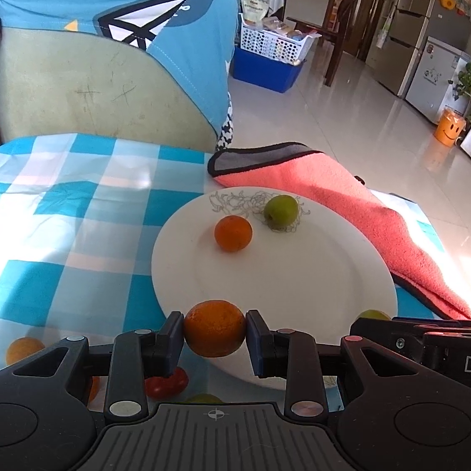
I need the width of the green fruit @ [282, 210]. [cm] 3.3 centimeters
Could you tell me how far apart the pink cloth @ [314, 176] and the orange @ [215, 326] really are, in cm? 25.2 centimeters
Based on this photo, what's the distance between the white plate @ [310, 278] and the green fruit @ [282, 210], in cm? 6.5 centimeters
